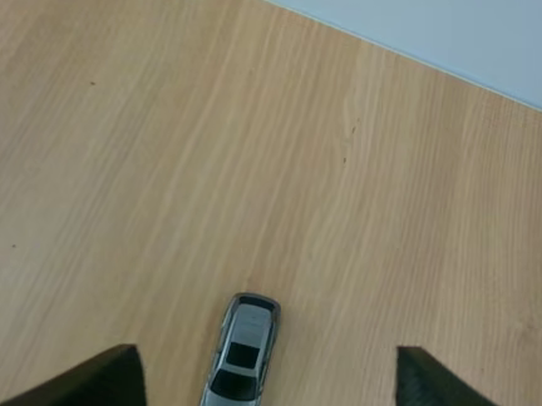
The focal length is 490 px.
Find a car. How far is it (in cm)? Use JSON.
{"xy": [239, 371], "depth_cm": 21.8}
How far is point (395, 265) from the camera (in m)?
0.278
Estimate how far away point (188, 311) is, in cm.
24.0
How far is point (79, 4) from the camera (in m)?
0.282
